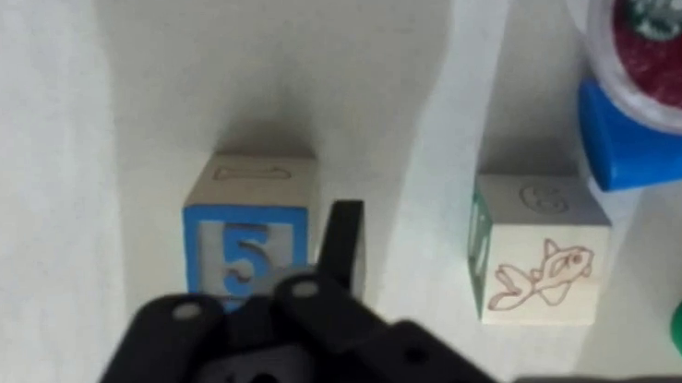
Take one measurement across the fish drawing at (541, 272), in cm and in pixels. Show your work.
Real size ≈ 2.4 cm
Opposite edges: (496, 276), (591, 268)
Size in pixels = sqrt((591 - 496)^2 + (276 - 268)^2) = 95 px
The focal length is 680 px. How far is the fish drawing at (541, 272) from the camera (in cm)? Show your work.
Depth = focal length * real size / size in pixels = 680 * 2.4 / 95 = 17.2 cm
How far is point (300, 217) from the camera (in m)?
0.158
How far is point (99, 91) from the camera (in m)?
0.175
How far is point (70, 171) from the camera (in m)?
0.184
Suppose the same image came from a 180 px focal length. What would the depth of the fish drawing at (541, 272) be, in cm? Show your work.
Depth = focal length * real size / size in pixels = 180 * 2.4 / 95 = 4.5 cm
